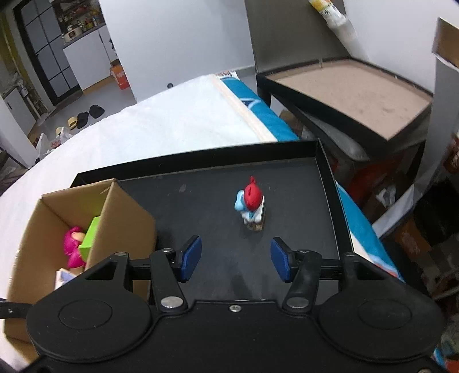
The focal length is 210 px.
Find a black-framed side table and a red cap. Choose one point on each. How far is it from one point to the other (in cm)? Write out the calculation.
Black-framed side table: pixel (350, 94), depth ≈ 42.7 cm
Red cap: pixel (250, 207), depth ≈ 20.5 cm
Offset in the image plane ≈ 36.1 cm
Depth offset = 42.7 − 20.5 = 22.2 cm
Total distance = √(offset in the image plane² + depth offset²) = √(36.1² + 22.2²) = 42.4 cm
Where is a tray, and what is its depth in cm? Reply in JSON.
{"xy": [300, 178], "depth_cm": 27.3}
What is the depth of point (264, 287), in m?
0.200
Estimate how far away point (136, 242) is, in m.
0.186
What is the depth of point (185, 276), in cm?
9.0
